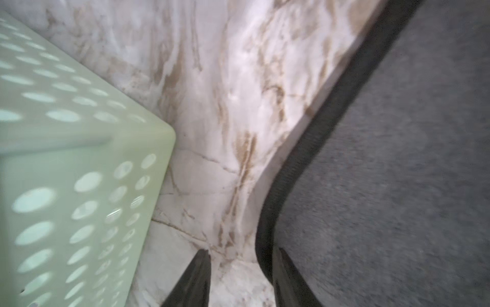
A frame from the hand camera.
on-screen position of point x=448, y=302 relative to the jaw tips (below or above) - below
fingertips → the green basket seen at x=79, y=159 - 3 inches
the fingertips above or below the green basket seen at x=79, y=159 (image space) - below
